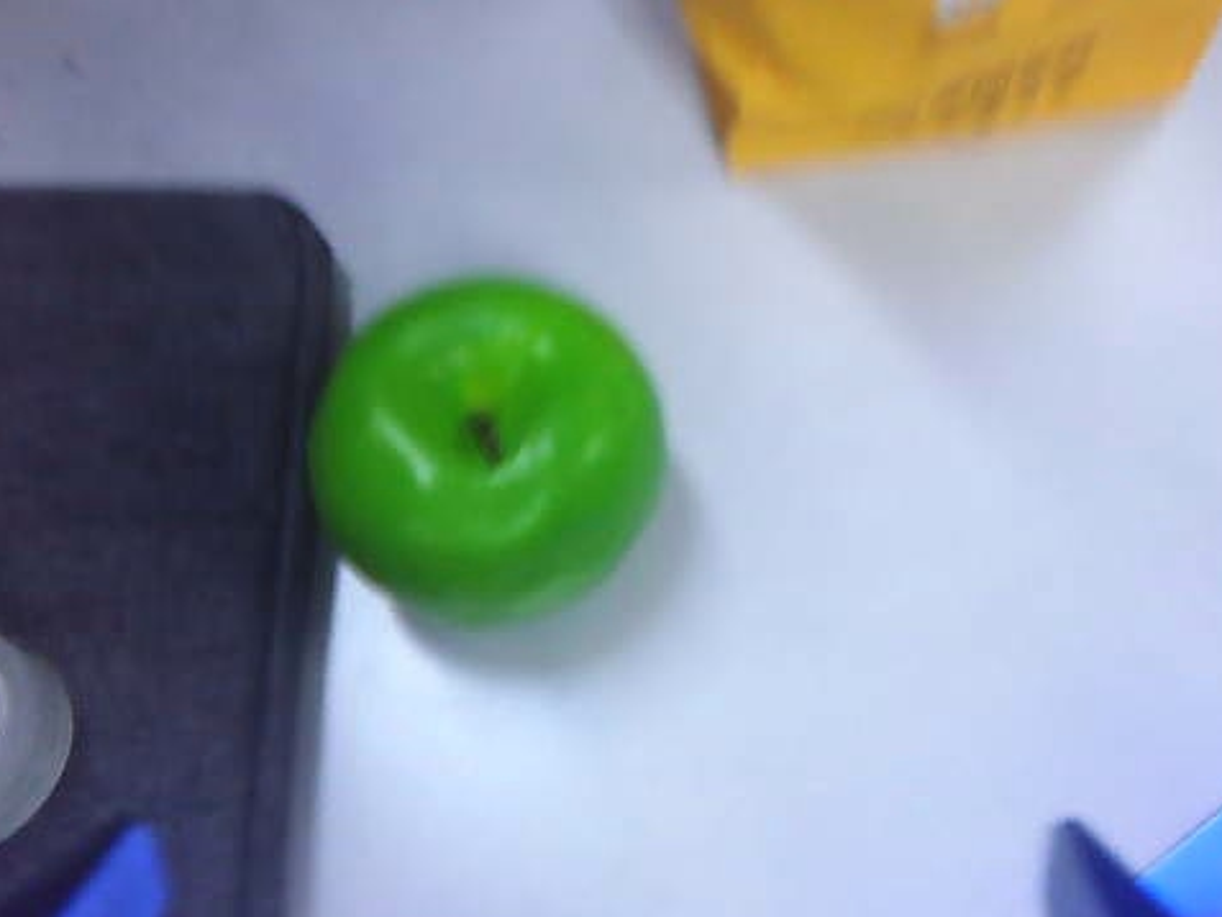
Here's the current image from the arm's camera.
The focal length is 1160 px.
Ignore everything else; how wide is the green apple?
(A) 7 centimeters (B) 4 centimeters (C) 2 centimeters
A
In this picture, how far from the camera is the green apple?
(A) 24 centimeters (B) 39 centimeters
A
